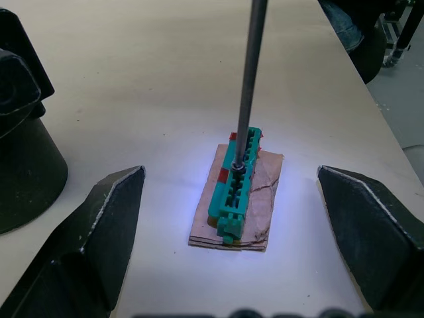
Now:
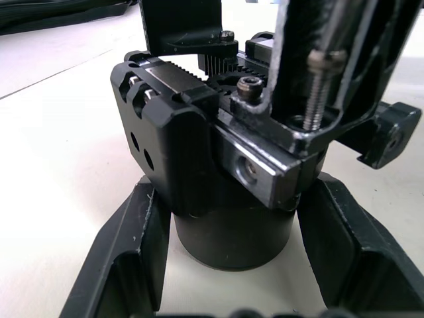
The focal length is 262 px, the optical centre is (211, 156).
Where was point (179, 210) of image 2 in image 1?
out of view
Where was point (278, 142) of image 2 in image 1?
out of view
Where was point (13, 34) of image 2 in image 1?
out of view
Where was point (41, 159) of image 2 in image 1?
out of view
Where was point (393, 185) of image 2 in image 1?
[178, 132]
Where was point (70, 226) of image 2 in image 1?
out of view
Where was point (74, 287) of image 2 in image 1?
on the gripper
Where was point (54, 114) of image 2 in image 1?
out of view
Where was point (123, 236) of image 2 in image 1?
on the gripper
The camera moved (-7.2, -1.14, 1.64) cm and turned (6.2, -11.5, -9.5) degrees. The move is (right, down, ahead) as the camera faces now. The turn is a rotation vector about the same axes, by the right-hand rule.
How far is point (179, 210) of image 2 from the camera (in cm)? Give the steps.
In image 1: out of view, so can't triangulate
Estimated depth ≈ 6.7 cm
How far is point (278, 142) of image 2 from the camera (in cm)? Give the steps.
In image 1: out of view, so can't triangulate
Estimated depth ≈ 5.4 cm
